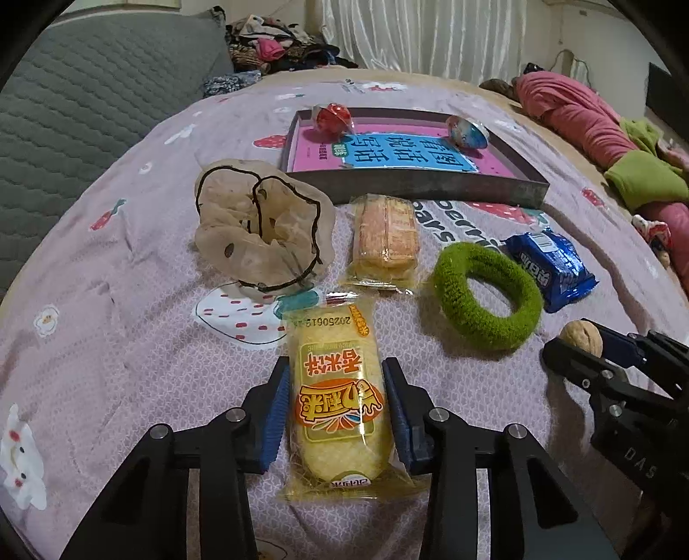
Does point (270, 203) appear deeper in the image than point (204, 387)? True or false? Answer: true
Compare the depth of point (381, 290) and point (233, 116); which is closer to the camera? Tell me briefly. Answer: Point (381, 290) is closest.
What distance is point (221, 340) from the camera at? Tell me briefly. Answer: 13.8 centimeters or so.
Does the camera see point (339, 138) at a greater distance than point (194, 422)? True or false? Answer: true
